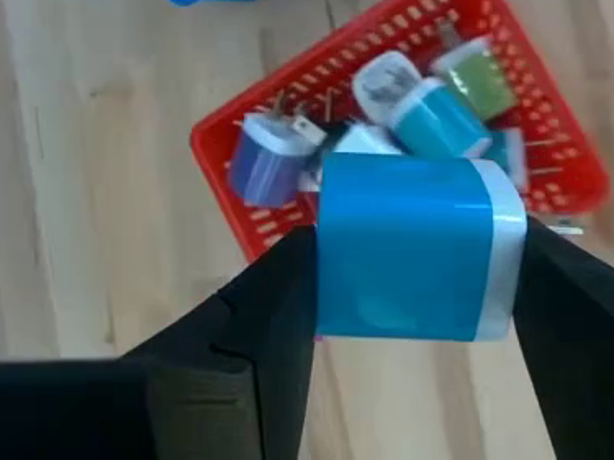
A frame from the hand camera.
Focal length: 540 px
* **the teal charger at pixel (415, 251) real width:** 37 millimetres
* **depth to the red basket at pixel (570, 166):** 219 millimetres
